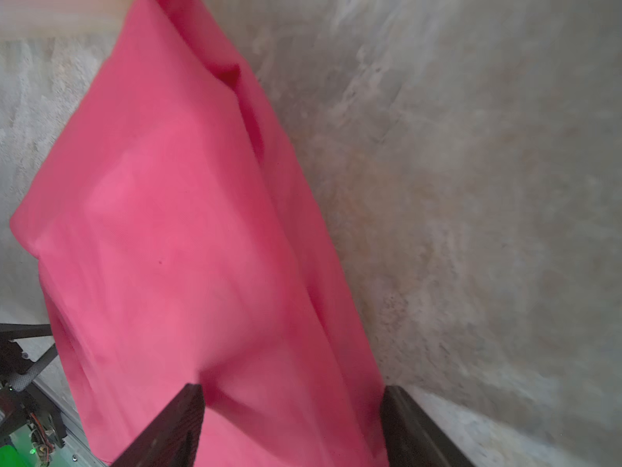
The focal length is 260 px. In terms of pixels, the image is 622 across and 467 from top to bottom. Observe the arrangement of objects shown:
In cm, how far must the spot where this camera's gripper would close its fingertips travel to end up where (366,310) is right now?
3.9

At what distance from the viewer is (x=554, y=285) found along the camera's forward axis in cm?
7.8

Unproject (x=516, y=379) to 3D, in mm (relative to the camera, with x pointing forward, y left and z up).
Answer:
(88, -66, -44)

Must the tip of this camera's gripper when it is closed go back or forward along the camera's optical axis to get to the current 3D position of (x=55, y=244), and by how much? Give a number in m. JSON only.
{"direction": "forward", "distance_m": 0.032}

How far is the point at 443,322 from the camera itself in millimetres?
94

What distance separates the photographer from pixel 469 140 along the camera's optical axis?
0.078 metres

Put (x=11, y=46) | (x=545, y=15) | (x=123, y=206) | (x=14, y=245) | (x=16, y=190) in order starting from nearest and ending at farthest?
1. (x=545, y=15)
2. (x=123, y=206)
3. (x=11, y=46)
4. (x=16, y=190)
5. (x=14, y=245)

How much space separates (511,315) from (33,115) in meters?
0.300

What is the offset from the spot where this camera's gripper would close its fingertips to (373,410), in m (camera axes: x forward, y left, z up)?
(0.001, -0.029, -0.006)

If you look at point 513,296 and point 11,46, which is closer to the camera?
point 513,296

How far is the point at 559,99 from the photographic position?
69mm

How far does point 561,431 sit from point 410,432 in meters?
0.054

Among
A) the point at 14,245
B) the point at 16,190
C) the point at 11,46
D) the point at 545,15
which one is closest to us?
the point at 545,15

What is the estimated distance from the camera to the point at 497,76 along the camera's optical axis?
0.239 ft

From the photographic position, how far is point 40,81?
0.538 feet

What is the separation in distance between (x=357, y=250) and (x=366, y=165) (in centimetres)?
2.9

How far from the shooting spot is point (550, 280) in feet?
0.255

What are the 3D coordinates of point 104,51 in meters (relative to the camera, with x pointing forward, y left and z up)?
(0.130, 0.106, 0.087)

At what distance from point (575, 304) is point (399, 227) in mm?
49

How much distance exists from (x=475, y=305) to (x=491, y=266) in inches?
0.53

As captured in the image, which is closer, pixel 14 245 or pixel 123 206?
pixel 123 206

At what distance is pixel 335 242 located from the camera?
0.341 ft

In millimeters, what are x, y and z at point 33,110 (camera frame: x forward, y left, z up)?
(178, 201, 83)

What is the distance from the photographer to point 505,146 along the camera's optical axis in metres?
0.075

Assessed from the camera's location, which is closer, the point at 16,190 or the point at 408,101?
the point at 408,101

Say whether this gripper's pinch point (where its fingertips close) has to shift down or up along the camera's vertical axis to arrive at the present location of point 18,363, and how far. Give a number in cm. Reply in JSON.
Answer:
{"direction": "down", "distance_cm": 6.8}
